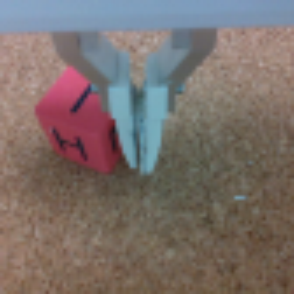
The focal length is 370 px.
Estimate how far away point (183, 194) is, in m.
0.181
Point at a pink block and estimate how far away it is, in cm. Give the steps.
Pixel: (71, 117)
Edges: (53, 86), (105, 168)
Size in the image = √((105 − 53)² + (168 − 86)²) = 97 px
Real size ≈ 4.6 cm
Depth = focal length × real size / size in the image = 370 × 4.6 / 97 = 17.5 cm
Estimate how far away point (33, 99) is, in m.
0.216
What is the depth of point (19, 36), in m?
0.243
